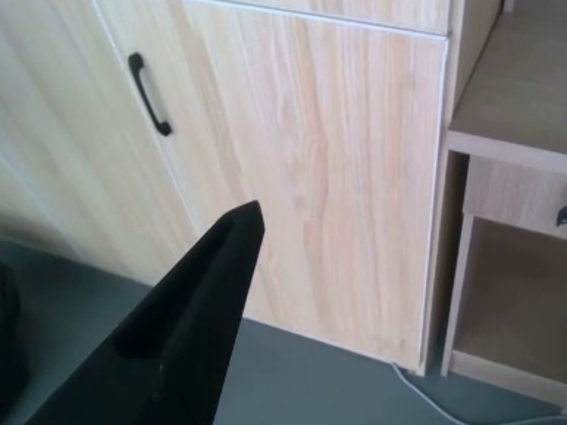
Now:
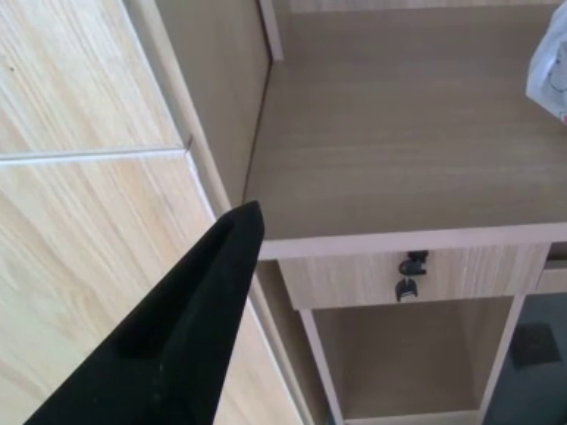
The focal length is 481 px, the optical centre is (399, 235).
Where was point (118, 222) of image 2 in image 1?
[372, 88]
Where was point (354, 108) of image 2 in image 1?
[565, 60]
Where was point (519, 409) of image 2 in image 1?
out of view
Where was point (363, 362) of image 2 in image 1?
[483, 309]
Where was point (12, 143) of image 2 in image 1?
[334, 5]
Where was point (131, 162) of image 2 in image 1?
[404, 39]
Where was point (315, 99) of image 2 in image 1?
[532, 46]
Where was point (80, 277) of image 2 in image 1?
[324, 128]
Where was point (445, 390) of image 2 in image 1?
[551, 359]
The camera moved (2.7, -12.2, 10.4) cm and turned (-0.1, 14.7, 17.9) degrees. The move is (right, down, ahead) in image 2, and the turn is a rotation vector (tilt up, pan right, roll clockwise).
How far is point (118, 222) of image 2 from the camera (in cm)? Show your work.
Match in image 1: (372, 88)
Lens distortion: small
With the camera's turn undone = (372, 88) rotated by (0.1, -14.7, -17.9) degrees = (197, 114)
Shift in y = 114 - 222 = -108 px
Pixels from centre = 114 - 235 = -121 px
Depth = (focal length * move down - pixels from centre * move ahead) / shift = (481 * (-12.2) - (-121) * 10.4) / (-108) = (-5868.2 - (-1258.4)) / (-108) = -4609.8 / (-108) = 42.7 cm
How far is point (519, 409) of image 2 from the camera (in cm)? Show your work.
Match in image 1: out of view, so can't triangulate
Depth by eye ~ 106.8 cm
